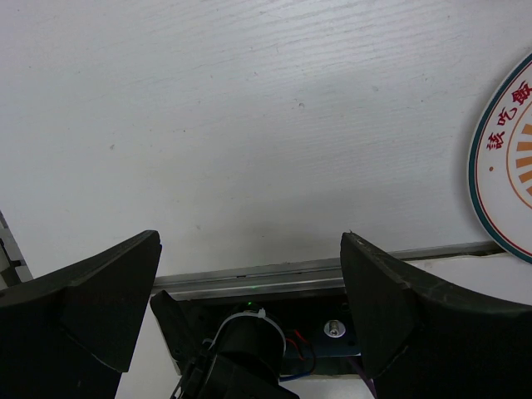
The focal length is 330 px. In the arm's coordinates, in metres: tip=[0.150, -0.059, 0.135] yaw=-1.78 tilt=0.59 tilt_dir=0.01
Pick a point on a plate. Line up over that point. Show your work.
Plate: pixel (499, 165)
Spot straight below the gripper: (277, 176)
Error right in the image ≈ 0.159 m
Error up in the image ≈ 0.016 m
Image right, in the arm's axes = (cos(yaw), sin(yaw)) = (cos(-1.78), sin(-1.78)) = (-0.208, -0.978)
Image up, in the arm's axes = (-sin(yaw), cos(yaw)) = (0.978, -0.208)
Move = error right × image right + error up × image up = 0.159 × (-0.208, -0.978) + 0.016 × (0.978, -0.208) = (-0.017, -0.159) m
New position = tip + move = (0.150, -0.059) + (-0.017, -0.159) = (0.133, -0.218) m
Distance to move = √((-0.017)² + (-0.159)²) = 0.160 m
Lined up already (within 0.02 m)? 0.160 ≥ 0.02, so no
